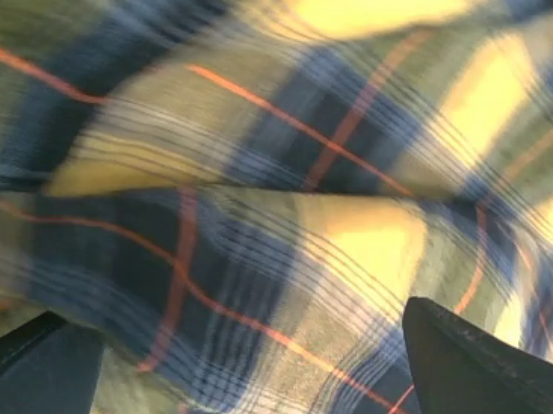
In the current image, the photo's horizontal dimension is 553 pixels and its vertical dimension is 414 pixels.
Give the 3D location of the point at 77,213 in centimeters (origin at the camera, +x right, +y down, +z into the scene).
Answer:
(-4.5, 0.2, 13.4)

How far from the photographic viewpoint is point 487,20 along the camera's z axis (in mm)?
174

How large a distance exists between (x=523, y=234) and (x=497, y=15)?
0.178 meters

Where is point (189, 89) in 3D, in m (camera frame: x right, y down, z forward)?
(-0.024, -0.032, 0.165)

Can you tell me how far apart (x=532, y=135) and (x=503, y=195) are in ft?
0.109

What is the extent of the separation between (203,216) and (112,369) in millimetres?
56

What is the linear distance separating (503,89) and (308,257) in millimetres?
137

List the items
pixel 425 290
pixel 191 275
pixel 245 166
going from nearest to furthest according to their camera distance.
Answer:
pixel 191 275 < pixel 245 166 < pixel 425 290

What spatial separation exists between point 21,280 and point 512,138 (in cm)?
23.6

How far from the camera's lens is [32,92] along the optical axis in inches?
4.89

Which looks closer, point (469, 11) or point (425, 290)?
point (469, 11)

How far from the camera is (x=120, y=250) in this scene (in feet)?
0.447

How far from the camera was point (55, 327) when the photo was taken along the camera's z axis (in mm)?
116

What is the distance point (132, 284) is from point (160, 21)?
0.059 m

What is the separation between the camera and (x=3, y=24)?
0.359 feet

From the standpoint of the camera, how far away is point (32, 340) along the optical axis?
10.6 cm

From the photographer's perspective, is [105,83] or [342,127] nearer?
[105,83]

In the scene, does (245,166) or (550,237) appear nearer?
(245,166)

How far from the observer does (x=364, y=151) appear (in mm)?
223

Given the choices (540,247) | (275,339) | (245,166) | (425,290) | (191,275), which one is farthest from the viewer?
(540,247)

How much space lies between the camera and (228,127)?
0.595 ft

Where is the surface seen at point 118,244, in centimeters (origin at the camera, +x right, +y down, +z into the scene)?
(-3.7, 0.9, 13.7)

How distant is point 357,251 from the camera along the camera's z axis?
0.626ft
